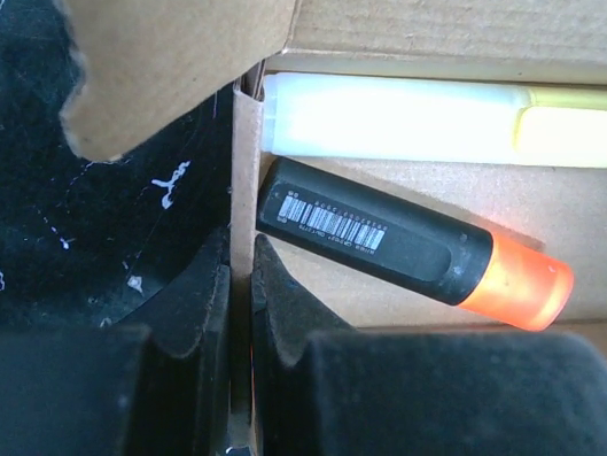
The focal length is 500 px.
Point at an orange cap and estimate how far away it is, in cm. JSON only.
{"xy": [522, 292], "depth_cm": 15.9}
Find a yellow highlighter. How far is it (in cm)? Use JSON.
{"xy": [336, 116], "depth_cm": 14.2}
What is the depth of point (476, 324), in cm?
18.1
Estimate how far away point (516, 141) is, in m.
0.146
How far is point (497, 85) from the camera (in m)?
0.146
